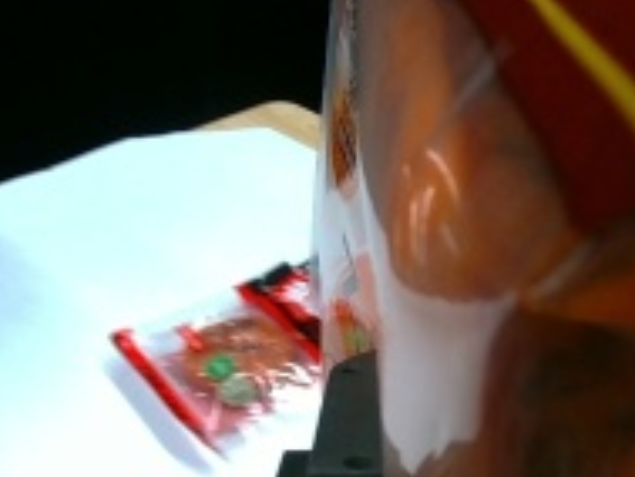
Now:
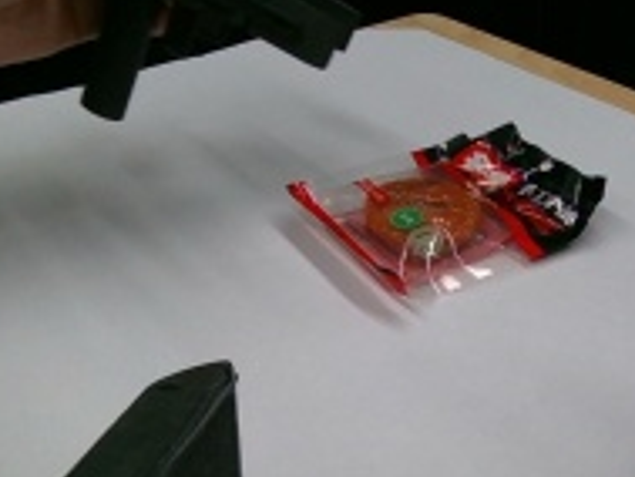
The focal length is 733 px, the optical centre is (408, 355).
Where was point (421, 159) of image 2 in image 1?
[244, 292]
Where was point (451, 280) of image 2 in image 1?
[256, 424]
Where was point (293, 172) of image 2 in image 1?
[124, 316]
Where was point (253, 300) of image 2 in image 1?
[75, 457]
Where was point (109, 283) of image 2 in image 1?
out of view
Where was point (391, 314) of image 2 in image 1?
[203, 462]
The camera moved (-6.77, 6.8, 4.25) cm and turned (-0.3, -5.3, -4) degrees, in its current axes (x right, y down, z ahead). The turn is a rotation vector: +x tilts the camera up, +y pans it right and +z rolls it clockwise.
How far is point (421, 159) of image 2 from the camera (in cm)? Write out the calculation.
Same point in image 1: (244, 292)
Lens distortion: small
Without the rotation = (244, 292) rotated by (0.3, 5.3, 4) degrees = (319, 280)
Shift in y = 280 - 159 = 121 px
Pixels from centre = 280 - 355 = -75 px
Depth = (focal length · move down - pixels from centre · move ahead) / shift = (733 · 6.8 - (-75) · 4.25) / 121 = (4984.4 - (-318.75)) / 121 = 5303.15 / 121 = 43.8 cm
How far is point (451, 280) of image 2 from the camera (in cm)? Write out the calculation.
Same point in image 1: (256, 424)
Lens distortion: small
Without the rotation = (256, 424) rotated by (0.3, 5.3, 4) degrees = (321, 411)
Shift in y = 411 - 280 = 131 px
Pixels from centre = 411 - 355 = 56 px
Depth = (focal length · move down - pixels from centre · move ahead) / shift = (733 · 6.8 - 56 · 4.25) / 131 = (4984.4 - 238) / 131 = 4746.4 / 131 = 36.2 cm
